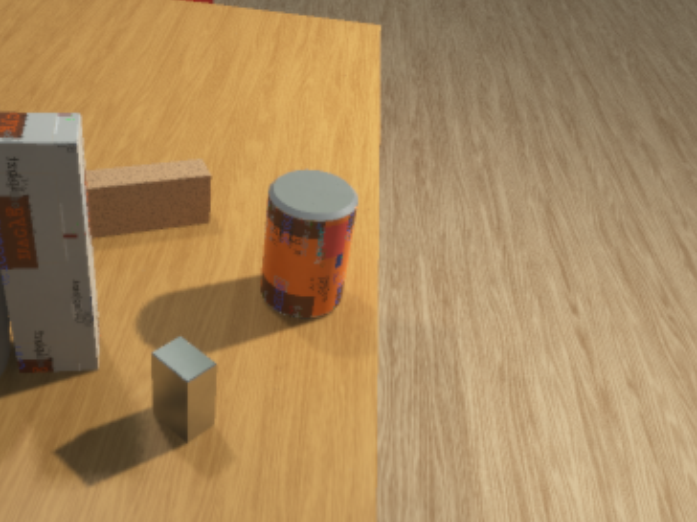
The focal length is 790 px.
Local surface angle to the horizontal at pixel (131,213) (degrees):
90
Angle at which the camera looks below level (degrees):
36
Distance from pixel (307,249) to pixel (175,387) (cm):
16
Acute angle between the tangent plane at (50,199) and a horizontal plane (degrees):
90
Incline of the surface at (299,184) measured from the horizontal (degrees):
0
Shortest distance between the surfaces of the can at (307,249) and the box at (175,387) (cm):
13
